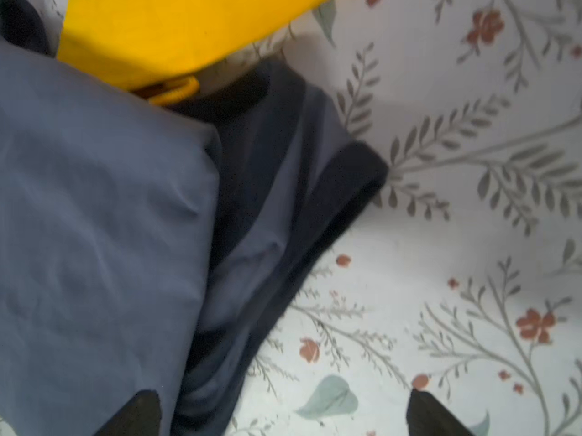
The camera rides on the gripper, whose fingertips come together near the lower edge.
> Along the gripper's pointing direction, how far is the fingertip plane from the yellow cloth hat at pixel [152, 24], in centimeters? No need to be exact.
approx. 12 cm
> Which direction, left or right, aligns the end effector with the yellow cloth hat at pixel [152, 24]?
left
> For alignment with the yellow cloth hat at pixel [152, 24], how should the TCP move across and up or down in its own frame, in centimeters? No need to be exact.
left by 7 cm / up by 11 cm
